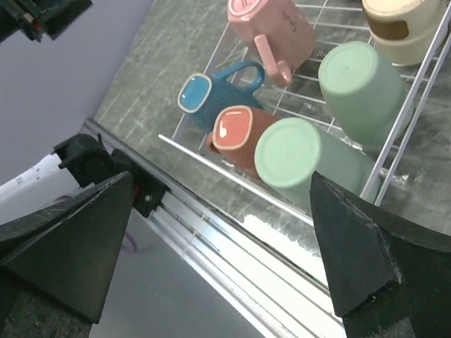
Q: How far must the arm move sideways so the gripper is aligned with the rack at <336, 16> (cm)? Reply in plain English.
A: Lining my fingers up with the rack at <336, 16> takes a sideways move of 16.2 cm to the right.
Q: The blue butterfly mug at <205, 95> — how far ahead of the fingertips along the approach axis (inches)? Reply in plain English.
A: Moving straight along its axis, the tool tip reaches the level of the blue butterfly mug at <205, 95> after 7.8 in.
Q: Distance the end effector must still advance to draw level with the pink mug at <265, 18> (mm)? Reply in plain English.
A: In the pointing direction, the distance still to close between the jaws and the pink mug at <265, 18> is 259 mm.
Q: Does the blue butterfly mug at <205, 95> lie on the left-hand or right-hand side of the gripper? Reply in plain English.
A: In this image, the blue butterfly mug at <205, 95> sits on the gripper's left.
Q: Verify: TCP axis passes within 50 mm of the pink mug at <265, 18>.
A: nope
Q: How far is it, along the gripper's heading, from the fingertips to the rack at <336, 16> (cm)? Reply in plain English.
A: Along the gripper's pointing direction, the rack at <336, 16> lies ahead of the fingertips by 37.2 cm.
